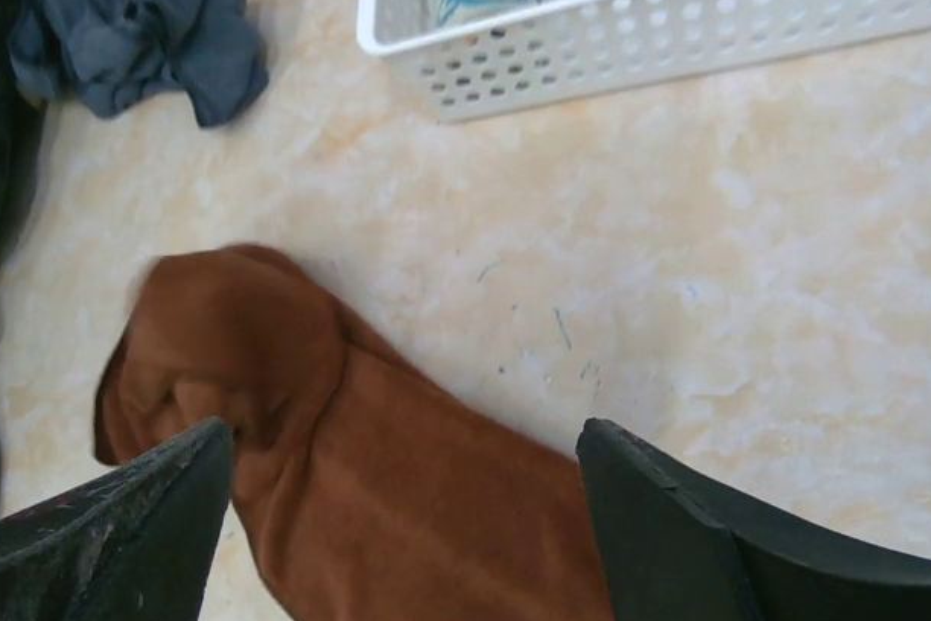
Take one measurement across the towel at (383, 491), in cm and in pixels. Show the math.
Real span ~ 15.0 cm
Edges: (294, 618), (451, 396)
Span in the image = sqrt((451 - 294)**2 + (618 - 396)**2) = 272 px
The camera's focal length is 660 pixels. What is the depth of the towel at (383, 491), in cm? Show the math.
Depth = focal length * real span / span in the image = 660 * 15.0 / 272 = 36.4 cm
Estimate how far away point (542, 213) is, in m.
0.37
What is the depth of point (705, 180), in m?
0.34
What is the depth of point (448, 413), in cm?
35.3
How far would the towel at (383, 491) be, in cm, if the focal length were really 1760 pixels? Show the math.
Depth = focal length * real span / span in the image = 1760 * 15.0 / 272 = 97.1 cm
